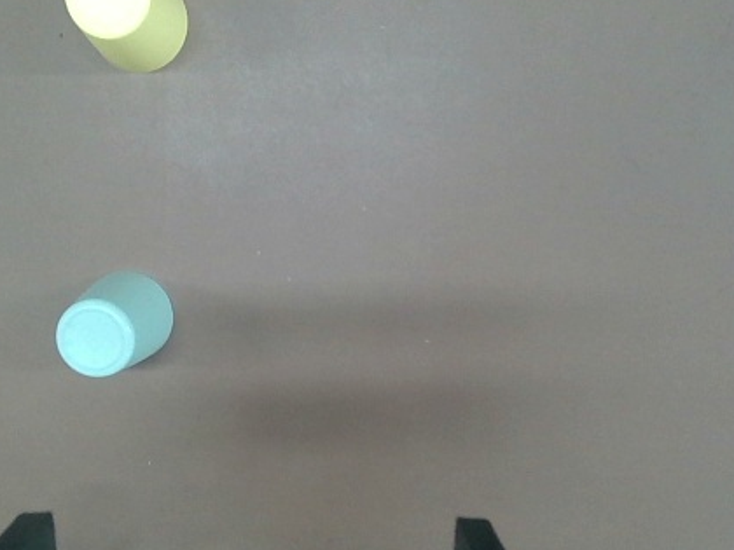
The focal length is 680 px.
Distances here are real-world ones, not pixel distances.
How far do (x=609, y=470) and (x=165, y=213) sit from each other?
0.428 metres

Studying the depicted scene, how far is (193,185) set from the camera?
53.0 centimetres

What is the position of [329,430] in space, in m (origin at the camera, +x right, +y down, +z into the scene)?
(-0.032, 0.131, 0.565)

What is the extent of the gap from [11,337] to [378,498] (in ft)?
1.104

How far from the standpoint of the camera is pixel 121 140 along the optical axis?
1.708ft

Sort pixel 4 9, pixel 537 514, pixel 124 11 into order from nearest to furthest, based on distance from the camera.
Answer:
pixel 124 11 → pixel 4 9 → pixel 537 514

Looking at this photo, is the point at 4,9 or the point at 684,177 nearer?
the point at 4,9

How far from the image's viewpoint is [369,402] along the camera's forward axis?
22.22 inches

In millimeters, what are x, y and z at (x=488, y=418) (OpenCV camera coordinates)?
(100, 120, 574)

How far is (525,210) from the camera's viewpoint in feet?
1.813

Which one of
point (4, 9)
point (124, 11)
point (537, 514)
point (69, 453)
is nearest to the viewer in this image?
point (124, 11)

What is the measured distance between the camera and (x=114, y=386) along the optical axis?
1.793 feet

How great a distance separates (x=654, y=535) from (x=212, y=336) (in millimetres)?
416

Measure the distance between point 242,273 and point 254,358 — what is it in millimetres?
72

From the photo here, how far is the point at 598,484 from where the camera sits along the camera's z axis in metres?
0.589

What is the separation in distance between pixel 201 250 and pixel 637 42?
0.376 meters

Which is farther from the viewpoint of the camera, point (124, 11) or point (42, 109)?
point (42, 109)

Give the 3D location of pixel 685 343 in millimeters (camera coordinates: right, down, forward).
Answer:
(261, 56, 578)

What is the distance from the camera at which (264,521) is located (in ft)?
1.876

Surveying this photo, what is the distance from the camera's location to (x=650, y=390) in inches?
22.88

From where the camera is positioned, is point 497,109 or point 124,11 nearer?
point 124,11

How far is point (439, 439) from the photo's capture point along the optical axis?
1.880 ft

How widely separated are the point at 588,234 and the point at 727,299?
12.9 centimetres
